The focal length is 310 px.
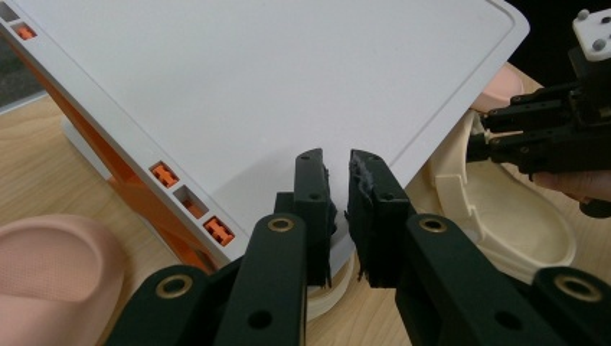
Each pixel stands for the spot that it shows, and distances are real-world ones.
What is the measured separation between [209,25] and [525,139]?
22.1cm

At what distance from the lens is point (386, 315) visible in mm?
262

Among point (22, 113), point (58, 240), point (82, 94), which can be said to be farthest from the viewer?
point (22, 113)

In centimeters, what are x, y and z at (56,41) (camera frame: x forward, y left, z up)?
(12.2, 9.8, 5.2)

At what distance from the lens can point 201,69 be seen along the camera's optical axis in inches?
5.07

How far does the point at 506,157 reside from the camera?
232 mm

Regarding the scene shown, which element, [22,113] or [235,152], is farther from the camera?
[22,113]

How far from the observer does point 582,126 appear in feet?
0.671

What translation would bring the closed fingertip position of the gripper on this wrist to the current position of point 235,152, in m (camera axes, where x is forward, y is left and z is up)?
(0.002, 0.035, 0.010)

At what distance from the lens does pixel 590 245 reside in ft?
1.120

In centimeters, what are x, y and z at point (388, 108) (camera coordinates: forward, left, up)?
(13.9, -3.7, 2.9)

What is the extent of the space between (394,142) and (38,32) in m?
0.147

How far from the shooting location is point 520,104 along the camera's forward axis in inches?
10.36

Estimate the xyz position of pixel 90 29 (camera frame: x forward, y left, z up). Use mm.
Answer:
(128, 89, 59)

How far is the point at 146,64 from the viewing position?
125mm

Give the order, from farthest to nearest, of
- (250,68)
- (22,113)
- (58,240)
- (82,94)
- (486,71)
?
(22,113) > (58,240) > (486,71) > (250,68) > (82,94)

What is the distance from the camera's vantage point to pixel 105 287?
206 mm

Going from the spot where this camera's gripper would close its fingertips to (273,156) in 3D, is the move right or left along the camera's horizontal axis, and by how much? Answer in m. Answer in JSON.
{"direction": "left", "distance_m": 0.022}

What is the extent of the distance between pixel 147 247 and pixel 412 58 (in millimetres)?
236

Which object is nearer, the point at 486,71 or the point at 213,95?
the point at 213,95

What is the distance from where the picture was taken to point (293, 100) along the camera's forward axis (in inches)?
5.16

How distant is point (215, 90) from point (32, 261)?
0.638 ft

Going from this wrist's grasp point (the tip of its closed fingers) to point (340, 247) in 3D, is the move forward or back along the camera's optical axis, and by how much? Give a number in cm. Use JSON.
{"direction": "back", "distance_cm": 2.0}

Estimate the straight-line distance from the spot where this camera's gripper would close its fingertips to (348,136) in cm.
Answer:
2.4

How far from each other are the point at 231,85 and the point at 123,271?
0.177 metres

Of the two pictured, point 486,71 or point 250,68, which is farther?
point 486,71
